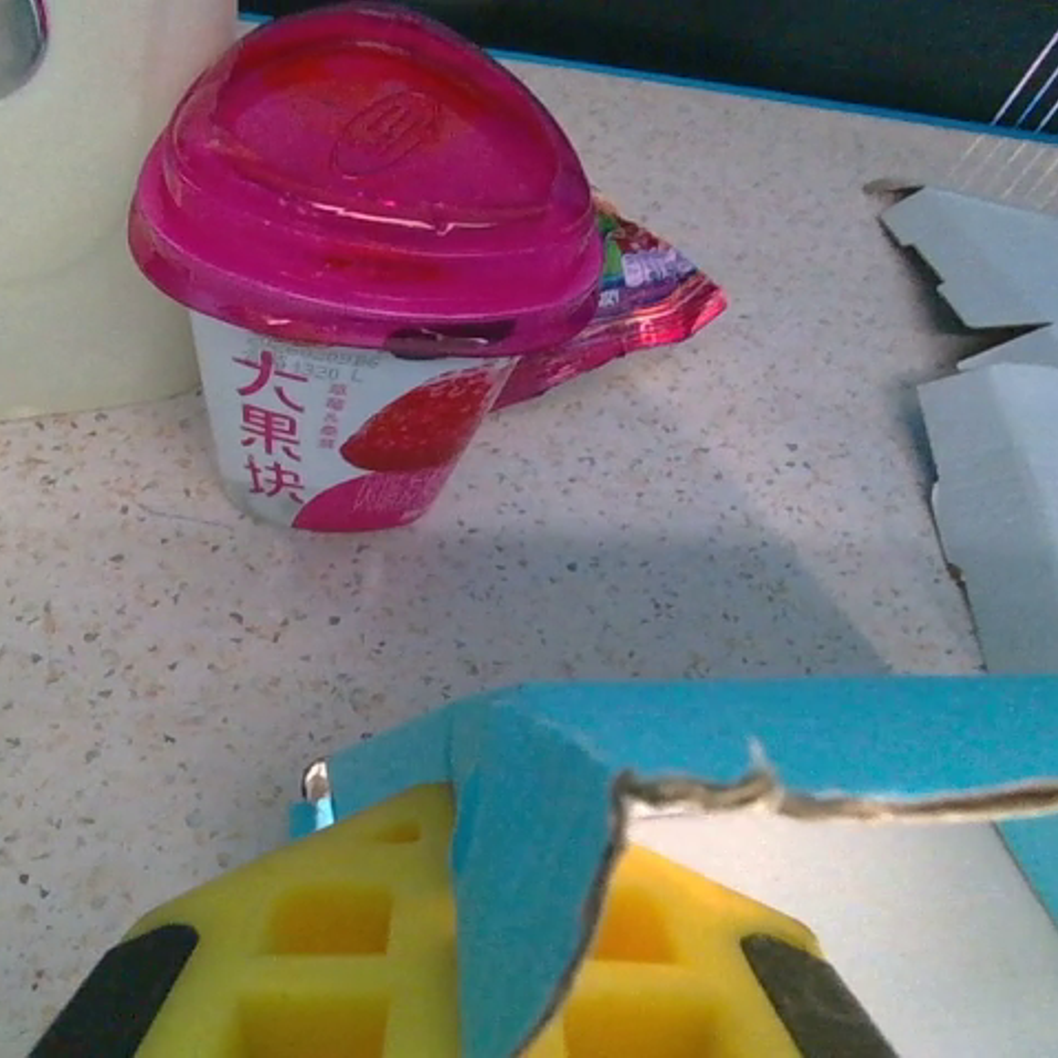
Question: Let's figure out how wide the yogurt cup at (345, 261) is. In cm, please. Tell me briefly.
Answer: The physical width of the yogurt cup at (345, 261) comes out to 9.4 cm.

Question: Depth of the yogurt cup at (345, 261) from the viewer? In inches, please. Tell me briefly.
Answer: From the lens, the yogurt cup at (345, 261) is about 6.2 in away.

